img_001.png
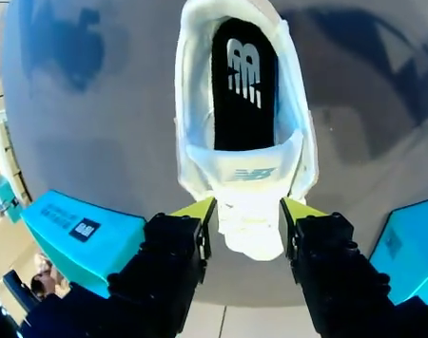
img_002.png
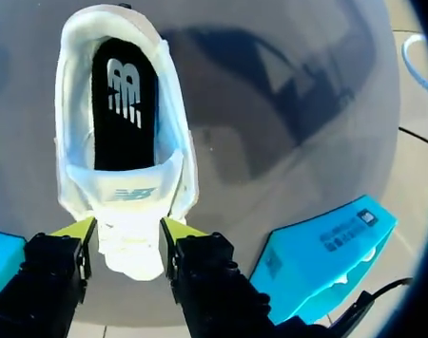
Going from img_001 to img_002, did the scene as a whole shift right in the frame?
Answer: No.
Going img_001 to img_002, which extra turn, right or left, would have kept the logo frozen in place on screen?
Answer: Left.
